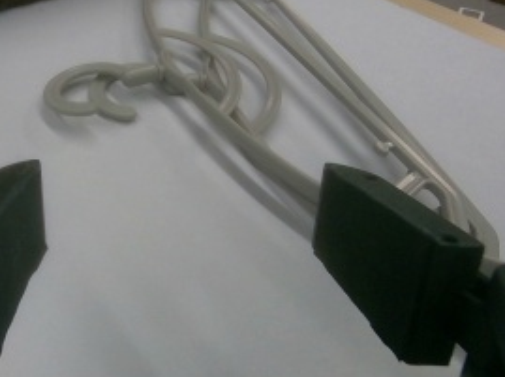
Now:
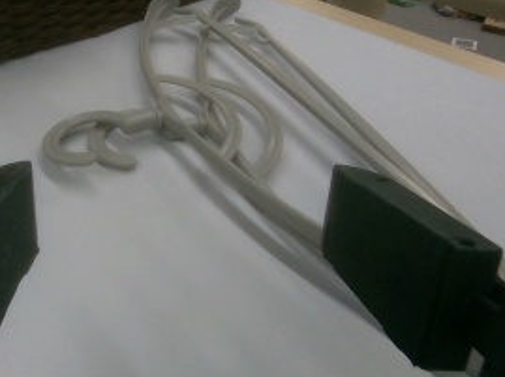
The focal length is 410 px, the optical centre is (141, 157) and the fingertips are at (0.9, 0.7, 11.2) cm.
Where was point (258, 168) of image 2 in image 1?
[255, 124]
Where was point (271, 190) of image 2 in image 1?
[267, 145]
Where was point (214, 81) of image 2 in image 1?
[217, 38]
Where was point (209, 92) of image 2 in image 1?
[211, 49]
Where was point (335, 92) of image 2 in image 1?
[336, 53]
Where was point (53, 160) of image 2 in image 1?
[54, 109]
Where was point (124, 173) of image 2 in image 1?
[124, 124]
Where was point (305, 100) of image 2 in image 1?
[305, 59]
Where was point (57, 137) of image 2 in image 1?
[58, 88]
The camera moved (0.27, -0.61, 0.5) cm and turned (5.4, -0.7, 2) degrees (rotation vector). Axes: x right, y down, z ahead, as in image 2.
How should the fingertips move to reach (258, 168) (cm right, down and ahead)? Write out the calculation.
Match in image 1: (255, 124)
Lens distortion: small
With the camera's turn undone = (255, 124) rotated by (-5.4, 0.7, -2) degrees = (259, 159)
Disparity in y = 159 − 168 = -9 px, too small to triangulate
Estimated depth ≈ 26.5 cm
Right of the camera = (x − centre x) × depth / focal length = (258 − 141) × 26.5 / 410 = 7.6 cm
Down from the camera = (y − centre y) × depth / focal length = (168 − 157) × 26.5 / 410 = 0.7 cm
Offset = (right, down, depth) − fingertips = (7.6, 0.7, 26.5) − (0.9, 0.7, 11.2) = (6.7, 0.0, 15.3) cm
Is that point where the fingertips would close? no
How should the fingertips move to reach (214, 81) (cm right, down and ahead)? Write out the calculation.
Match in image 1: (217, 38)
Lens distortion: small
With the camera's turn undone = (217, 38) rotated by (-5.4, 0.7, -2) degrees = (217, 76)
Disparity in y = 76 − 81 = -5 px, too small to triangulate
Estimated depth ≈ 33.9 cm
Right of the camera = (x − centre x) × depth / focal length = (214 − 141) × 33.9 / 410 = 6.0 cm
Down from the camera = (y − centre y) × depth / focal length = (81 − 157) × 33.9 / 410 = -6.3 cm
Offset = (right, down, depth) − fingertips = (6.0, -6.3, 33.9) − (0.9, 0.7, 11.2) = (5.1, -7.0, 22.7) cm
Is that point where the fingertips would close? no
